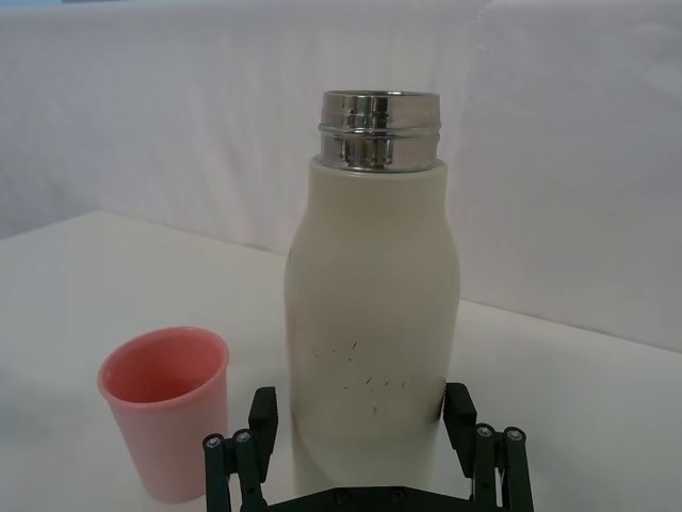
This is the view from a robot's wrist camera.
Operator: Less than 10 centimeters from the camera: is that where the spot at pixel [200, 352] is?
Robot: No
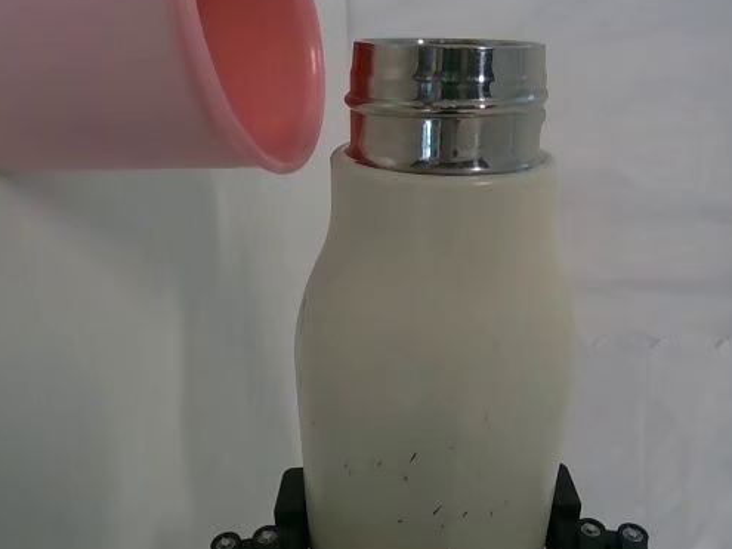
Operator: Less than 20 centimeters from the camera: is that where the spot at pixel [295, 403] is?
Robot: No
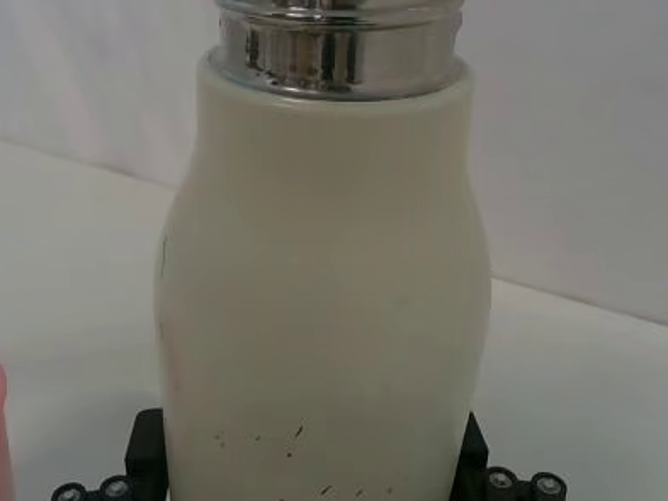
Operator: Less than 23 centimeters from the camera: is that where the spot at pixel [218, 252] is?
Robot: Yes
